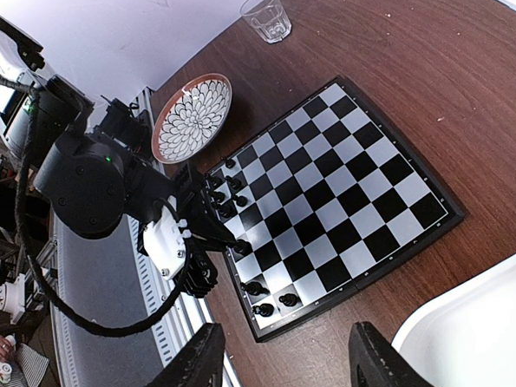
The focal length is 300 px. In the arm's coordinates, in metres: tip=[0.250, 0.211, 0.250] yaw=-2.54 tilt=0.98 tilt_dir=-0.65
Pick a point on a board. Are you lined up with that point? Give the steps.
Board: pixel (345, 201)
Where the gripper would land if it went straight down: (380, 325)
Gap right in the picture ≈ -0.024 m
Gap up in the picture ≈ 0.147 m
Picture right, in the arm's axes = (cos(yaw), sin(yaw)) = (cos(-2.54), sin(-2.54)) = (-0.824, -0.566)
Picture up, in the arm's axes = (-sin(yaw), cos(yaw)) = (0.566, -0.824)
Move = gap right × picture right + gap up × picture up = -0.024 × (-0.824, -0.566) + 0.147 × (0.566, -0.824) = (0.103, -0.108) m
New position = tip + move = (0.250, 0.211) + (0.103, -0.108) = (0.353, 0.103) m
Length of the move = √(0.103² + (-0.108)²) = 0.149 m
Lined up (within 0.02 m)? 0.149 ≥ 0.02, so no
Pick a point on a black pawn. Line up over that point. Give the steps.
Black pawn: pixel (264, 310)
Where the gripper would land if it went straight down: (380, 325)
Gap right in the picture ≈ -0.132 m
Gap up in the picture ≈ 0.026 m
Picture right, in the arm's axes = (cos(yaw), sin(yaw)) = (cos(-2.54), sin(-2.54)) = (-0.824, -0.566)
Picture up, in the arm's axes = (-sin(yaw), cos(yaw)) = (0.566, -0.824)
Move = gap right × picture right + gap up × picture up = -0.132 × (-0.824, -0.566) + 0.026 × (0.566, -0.824) = (0.123, 0.053) m
New position = tip + move = (0.250, 0.211) + (0.123, 0.053) = (0.373, 0.264) m
Length of the move = √(0.123² + 0.053²) = 0.134 m
Lined up before moving (within 0.02 m)? 0.134 ≥ 0.02, so no
